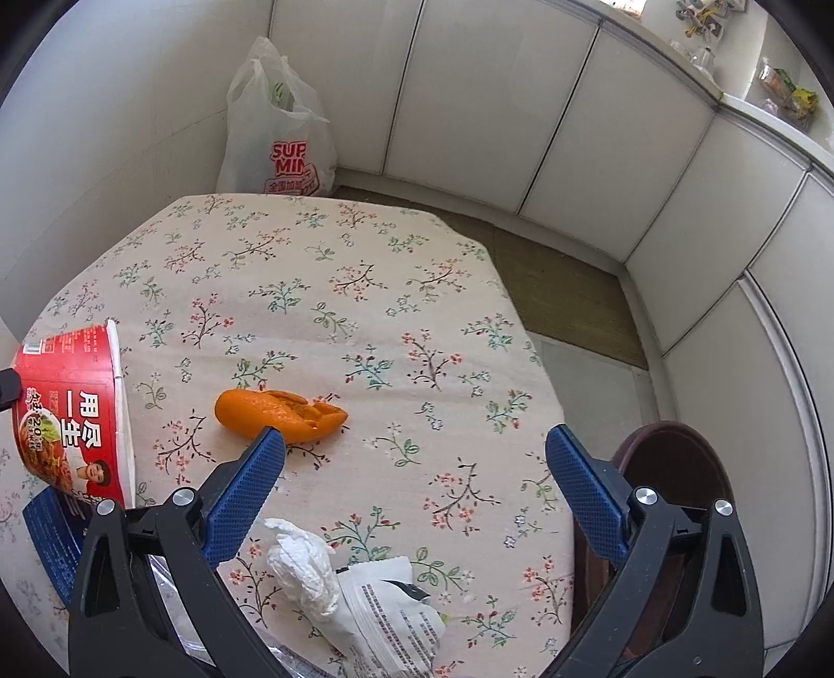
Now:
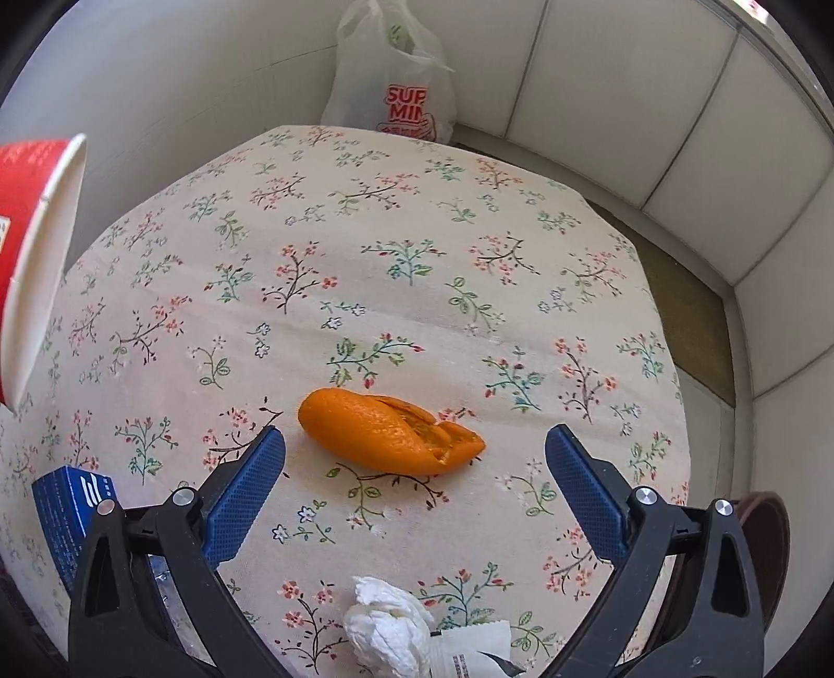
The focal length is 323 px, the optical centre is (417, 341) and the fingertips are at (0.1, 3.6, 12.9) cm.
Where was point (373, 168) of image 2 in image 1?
[255, 227]
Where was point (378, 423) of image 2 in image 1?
[266, 406]
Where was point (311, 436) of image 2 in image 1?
[226, 427]
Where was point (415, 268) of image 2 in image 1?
[288, 301]
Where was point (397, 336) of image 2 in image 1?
[278, 352]
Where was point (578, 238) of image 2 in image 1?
[425, 253]
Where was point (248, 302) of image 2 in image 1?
[173, 344]
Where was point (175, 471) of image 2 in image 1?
[136, 475]
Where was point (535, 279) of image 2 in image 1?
[384, 292]
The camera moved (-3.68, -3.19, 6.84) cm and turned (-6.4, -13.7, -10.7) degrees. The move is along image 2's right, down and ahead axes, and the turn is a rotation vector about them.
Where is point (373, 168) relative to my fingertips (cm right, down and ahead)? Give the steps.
In image 1: (255, 227)
Lens distortion: too large to triangulate
Estimated depth: about 27.4 cm
Right of the camera: about -4.2 cm
Down from the camera: about -16.5 cm
From the fingertips = (right, down, depth) - fingertips = (-4.2, -16.5, 27.4) - (0.1, 3.6, 12.9) = (-4.3, -20.1, 14.5) cm
Between the fingers? no
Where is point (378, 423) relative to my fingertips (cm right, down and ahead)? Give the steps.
In image 1: (266, 406)
Lens distortion: small
Corrected for the turn = (266, 406) rotated by (6.4, 13.7, 10.7) degrees = (348, 346)
Shift in y = 346 - 423 = -77 px
Pixels from centre = 346 - 341 = 5 px
Depth = (focal length * move down - pixels from centre * move ahead) / shift = (323 * (-3.19) - 5 * 6.84) / (-77) = (-1030.37 - 34.2) / (-77) = -1064.57 / (-77) = 13.8 cm
Right of the camera = (x - centre x) * depth / focal length = (378 - 417) * 13.8 / 323 = -1.7 cm
Down from the camera = (y - centre y) * depth / focal length = (423 - 341) * 13.8 / 323 = 3.5 cm
From the fingertips = (right, down, depth) - fingertips = (-1.7, 3.5, 13.8) - (0.1, 3.6, 12.9) = (-1.8, -0.1, 0.9) cm
Between the fingers? maybe
